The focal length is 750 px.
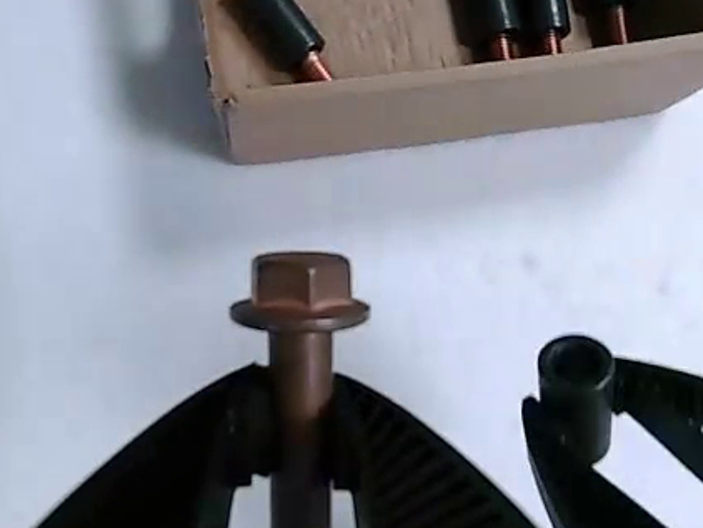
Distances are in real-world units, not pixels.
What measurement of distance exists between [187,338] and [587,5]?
8.54 inches

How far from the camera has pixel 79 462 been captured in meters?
0.27

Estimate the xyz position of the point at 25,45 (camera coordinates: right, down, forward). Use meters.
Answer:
(-0.129, -0.086, 0.298)

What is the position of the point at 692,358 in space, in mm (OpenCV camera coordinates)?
(134, 37, 300)

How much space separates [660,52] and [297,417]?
0.651ft

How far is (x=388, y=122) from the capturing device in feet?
0.88

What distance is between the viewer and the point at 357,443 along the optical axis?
0.366 ft

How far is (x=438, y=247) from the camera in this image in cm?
29.9

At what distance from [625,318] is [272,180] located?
0.15 metres

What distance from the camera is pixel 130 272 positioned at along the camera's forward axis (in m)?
0.28

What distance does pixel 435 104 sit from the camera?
0.26 m

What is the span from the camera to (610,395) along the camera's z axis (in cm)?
19.0

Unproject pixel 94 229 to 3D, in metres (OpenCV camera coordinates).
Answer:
(-0.098, -0.013, 0.285)

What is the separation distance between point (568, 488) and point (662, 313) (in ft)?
0.49

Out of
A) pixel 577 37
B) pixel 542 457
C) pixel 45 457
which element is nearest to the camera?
pixel 542 457

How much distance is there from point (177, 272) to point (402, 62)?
125 millimetres

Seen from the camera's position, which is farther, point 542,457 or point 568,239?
point 568,239

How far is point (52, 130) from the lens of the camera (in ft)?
0.96

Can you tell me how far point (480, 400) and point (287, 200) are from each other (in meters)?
0.11

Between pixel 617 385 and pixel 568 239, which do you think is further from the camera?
pixel 568 239

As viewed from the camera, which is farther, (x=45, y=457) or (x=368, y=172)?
(x=368, y=172)

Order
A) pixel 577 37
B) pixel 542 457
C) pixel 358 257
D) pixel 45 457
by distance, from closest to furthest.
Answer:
pixel 542 457, pixel 45 457, pixel 358 257, pixel 577 37

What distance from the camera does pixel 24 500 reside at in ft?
0.85
